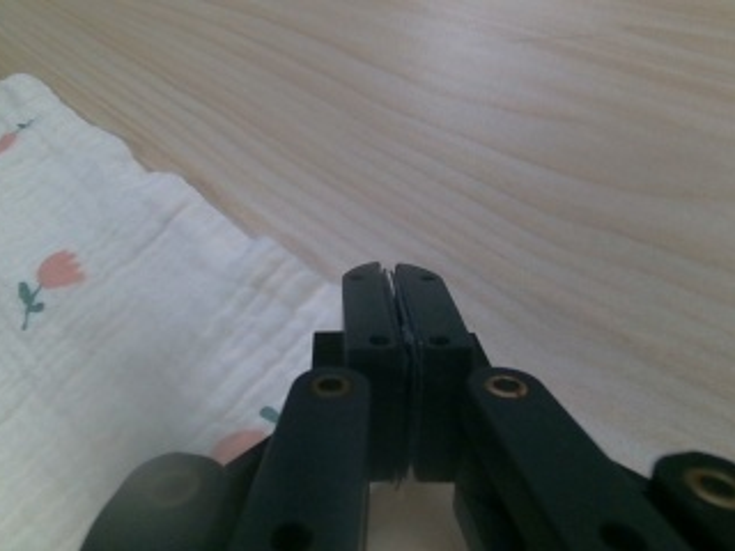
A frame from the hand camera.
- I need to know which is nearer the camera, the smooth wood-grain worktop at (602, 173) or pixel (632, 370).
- pixel (632, 370)
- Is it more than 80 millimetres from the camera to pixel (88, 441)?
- yep
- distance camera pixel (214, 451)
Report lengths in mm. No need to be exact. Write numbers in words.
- one hundred twenty-six millimetres
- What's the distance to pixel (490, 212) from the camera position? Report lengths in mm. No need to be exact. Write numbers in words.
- one hundred forty-eight millimetres
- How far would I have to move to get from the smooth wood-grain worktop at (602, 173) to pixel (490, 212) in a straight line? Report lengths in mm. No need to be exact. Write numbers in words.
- thirty-four millimetres
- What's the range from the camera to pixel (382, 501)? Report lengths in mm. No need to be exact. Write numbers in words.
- one hundred thirteen millimetres
